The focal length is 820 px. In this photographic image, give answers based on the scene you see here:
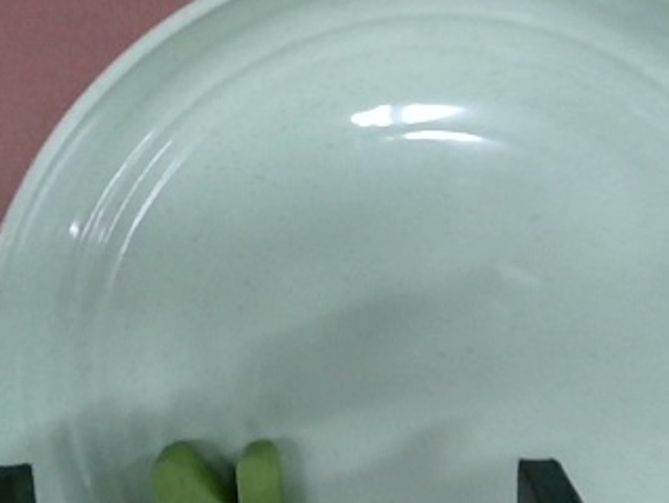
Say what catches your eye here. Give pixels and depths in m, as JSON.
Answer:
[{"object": "pale green plate", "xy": [600, 200], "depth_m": 0.182}]

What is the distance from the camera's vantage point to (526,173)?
0.598 ft

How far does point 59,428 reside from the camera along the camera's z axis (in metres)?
0.188

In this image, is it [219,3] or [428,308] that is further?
[428,308]

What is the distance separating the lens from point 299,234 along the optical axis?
7.41 inches

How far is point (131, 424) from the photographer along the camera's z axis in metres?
0.197

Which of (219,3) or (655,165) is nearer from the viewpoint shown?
(219,3)

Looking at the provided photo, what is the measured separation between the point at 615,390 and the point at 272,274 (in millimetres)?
83

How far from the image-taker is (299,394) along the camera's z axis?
7.68 inches

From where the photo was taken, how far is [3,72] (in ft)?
0.626

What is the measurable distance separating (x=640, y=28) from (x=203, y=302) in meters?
0.113

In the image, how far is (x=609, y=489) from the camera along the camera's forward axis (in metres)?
0.194

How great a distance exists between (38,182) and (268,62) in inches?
2.14

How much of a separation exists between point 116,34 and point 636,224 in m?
0.127

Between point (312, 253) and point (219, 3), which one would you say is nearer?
point (219, 3)

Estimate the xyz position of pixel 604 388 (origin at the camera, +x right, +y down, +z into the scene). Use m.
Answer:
(0.062, 0.031, 0.190)

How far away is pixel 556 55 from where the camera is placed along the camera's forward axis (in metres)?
0.173

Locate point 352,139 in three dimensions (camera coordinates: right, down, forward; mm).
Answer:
(4, -25, 183)
